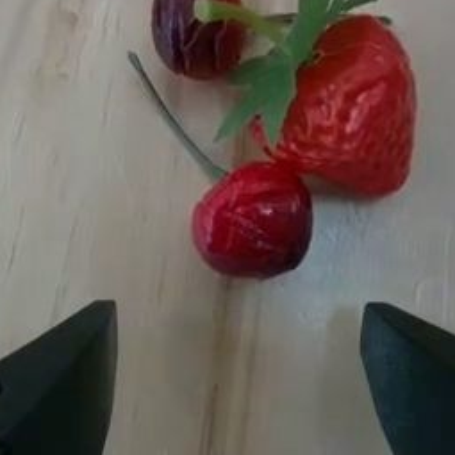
Input: How wide is the red cherry from the gripper's point of view, in centimetres?
Output: 2 cm.
Input: What's the length of the vector from the red cherry at (254, 220) to the strawberry at (345, 77), in centimetres?
Output: 3 cm.
